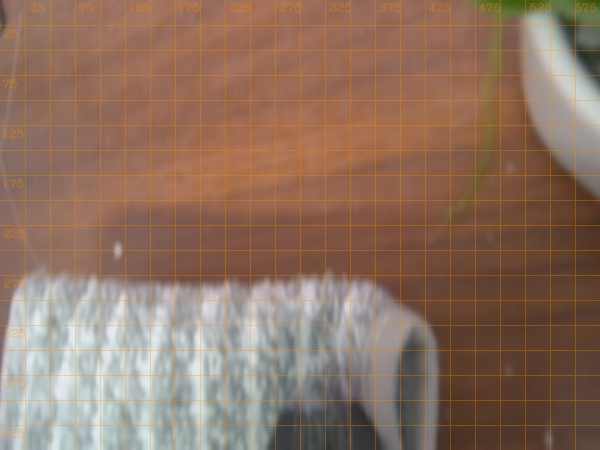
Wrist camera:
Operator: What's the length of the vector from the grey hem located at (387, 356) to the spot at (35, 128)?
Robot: 18.6 cm
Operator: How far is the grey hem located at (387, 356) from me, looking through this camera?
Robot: 9.0 cm
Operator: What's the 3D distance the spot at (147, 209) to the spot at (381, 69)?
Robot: 9.8 cm
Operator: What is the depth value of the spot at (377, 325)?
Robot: 9.2 cm
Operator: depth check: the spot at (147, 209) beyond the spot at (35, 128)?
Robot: no
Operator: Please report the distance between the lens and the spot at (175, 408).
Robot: 10.9 cm
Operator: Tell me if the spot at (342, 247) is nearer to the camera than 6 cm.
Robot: no
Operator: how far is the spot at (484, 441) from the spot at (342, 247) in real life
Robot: 5.8 cm
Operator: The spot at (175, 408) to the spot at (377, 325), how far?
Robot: 5.8 cm
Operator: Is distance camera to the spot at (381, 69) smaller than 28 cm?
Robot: yes
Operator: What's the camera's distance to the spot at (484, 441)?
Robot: 10.2 cm
